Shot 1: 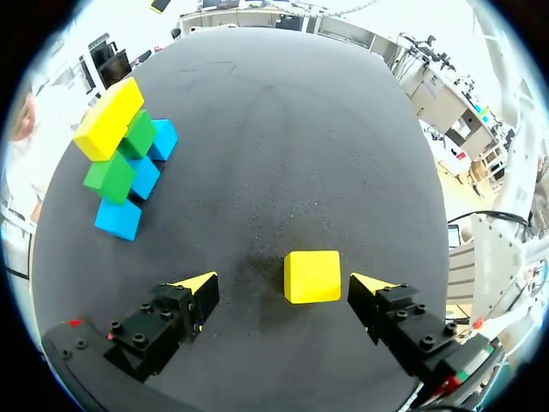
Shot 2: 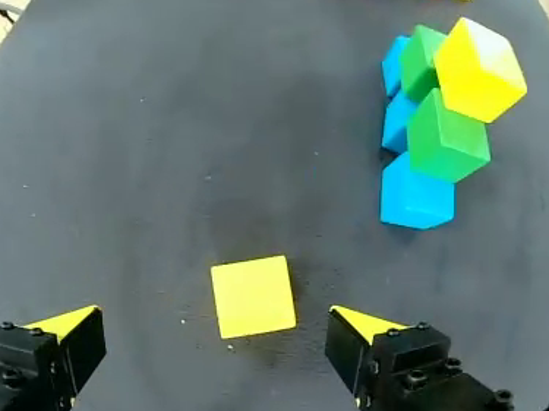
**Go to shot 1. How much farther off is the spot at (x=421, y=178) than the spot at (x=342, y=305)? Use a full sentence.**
Behind the spot at (x=342, y=305), at a greater camera distance, sits the spot at (x=421, y=178), by 6.1cm.

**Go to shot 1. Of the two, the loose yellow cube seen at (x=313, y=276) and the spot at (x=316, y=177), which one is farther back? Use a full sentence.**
Between the loose yellow cube seen at (x=313, y=276) and the spot at (x=316, y=177), the object deeper in the scene is the spot at (x=316, y=177).

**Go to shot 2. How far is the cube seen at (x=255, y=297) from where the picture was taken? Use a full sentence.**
The camera sees the cube seen at (x=255, y=297) at a depth of 11.6cm.

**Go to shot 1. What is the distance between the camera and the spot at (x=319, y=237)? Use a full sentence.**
The z-distance from the camera to the spot at (x=319, y=237) is 13.8cm.

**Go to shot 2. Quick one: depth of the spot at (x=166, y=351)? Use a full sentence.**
The range from the camera to the spot at (x=166, y=351) is 13.3cm.

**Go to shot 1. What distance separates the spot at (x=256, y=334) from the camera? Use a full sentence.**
The depth of the spot at (x=256, y=334) is 10.5cm.

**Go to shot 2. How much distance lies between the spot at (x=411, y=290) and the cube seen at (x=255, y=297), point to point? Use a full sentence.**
Going straight from the spot at (x=411, y=290) to the cube seen at (x=255, y=297) covers 9.1cm.

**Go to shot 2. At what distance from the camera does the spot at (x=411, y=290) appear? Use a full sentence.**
The spot at (x=411, y=290) sits 15.3cm from the camera.

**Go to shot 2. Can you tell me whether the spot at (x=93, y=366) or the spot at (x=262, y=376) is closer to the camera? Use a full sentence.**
Measured from the camera, the closer of the spot at (x=93, y=366) and the spot at (x=262, y=376) is the spot at (x=93, y=366).

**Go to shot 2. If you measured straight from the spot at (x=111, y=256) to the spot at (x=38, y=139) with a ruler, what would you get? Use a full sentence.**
Measured point to point, the spot at (x=111, y=256) and the spot at (x=38, y=139) are 9.8cm apart.

